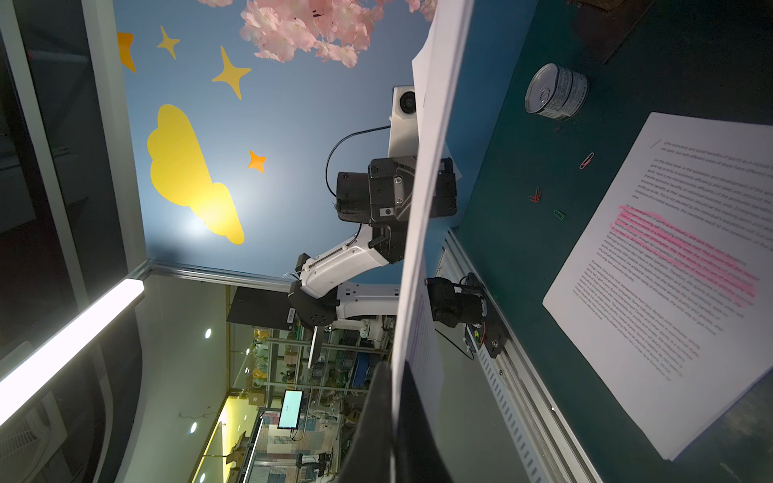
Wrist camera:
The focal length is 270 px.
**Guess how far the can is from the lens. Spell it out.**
Forty-four centimetres.

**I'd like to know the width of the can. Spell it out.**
Nine centimetres.

